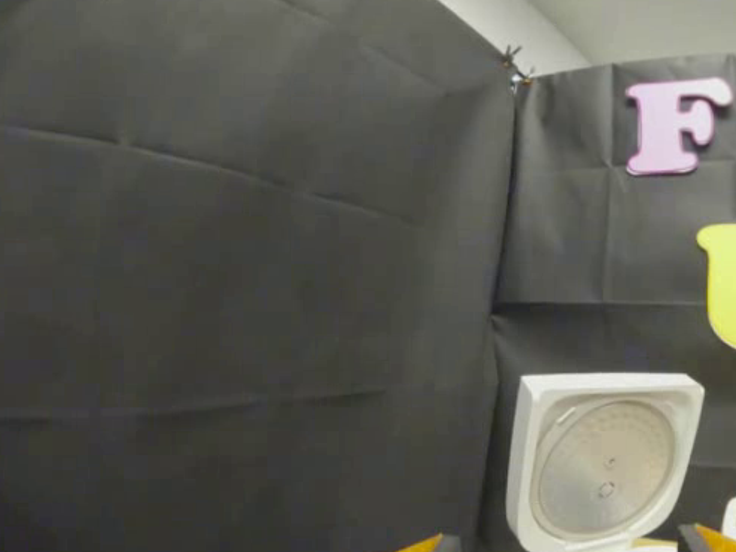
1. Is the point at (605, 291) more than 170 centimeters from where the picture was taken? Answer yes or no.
No.
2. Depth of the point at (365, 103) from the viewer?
About 102 centimeters.
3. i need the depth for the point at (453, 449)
About 111 centimeters.
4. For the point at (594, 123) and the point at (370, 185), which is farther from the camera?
The point at (594, 123).
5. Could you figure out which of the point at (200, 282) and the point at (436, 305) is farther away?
The point at (436, 305).
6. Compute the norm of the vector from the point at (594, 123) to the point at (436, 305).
About 78 centimeters.
